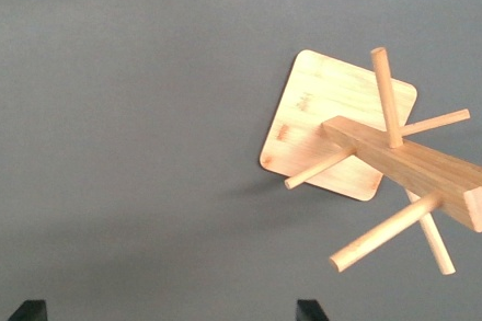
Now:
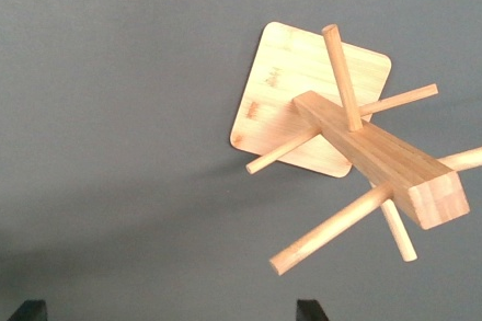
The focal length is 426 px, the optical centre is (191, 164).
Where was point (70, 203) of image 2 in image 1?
[100, 217]
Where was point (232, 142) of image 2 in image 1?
[262, 163]
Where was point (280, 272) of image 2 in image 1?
[340, 268]
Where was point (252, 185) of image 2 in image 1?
[279, 206]
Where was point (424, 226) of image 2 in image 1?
[477, 228]
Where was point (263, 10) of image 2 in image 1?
[296, 39]
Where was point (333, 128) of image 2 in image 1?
[372, 146]
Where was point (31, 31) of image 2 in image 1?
[74, 50]
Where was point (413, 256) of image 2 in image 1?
[451, 270]
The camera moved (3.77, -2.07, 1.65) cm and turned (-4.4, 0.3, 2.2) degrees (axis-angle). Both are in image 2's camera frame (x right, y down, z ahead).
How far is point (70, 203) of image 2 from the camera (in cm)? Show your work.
In image 1: (100, 217)
Lens distortion: small
Corrected for the turn = (100, 217) rotated by (4.4, -0.3, -2.2) degrees = (100, 188)
Disparity in x = 100 - 70 = 30 px
Pixels from centre = 100 - 191 = -91 px
Depth = (focal length × move right - pixels from centre × move ahead) / disparity = (426 × 3.77 - (-91) × 1.65) / 30 = (1606.02 - (-150.15)) / 30 = 1756.17 / 30 = 58.5 cm
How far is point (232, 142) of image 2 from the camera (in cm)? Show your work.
In image 1: (262, 163)
Lens distortion: small
Corrected for the turn = (262, 163) rotated by (4.4, -0.3, -2.2) degrees = (259, 128)
Disparity in x = 259 - 232 = 27 px
Pixels from centre = 259 - 191 = 68 px
Depth = (focal length × move right - pixels from centre × move ahead) / disparity = (426 × 3.77 - 68 × 1.65) / 27 = (1606.02 - 112.2) / 27 = 1493.82 / 27 = 55.3 cm
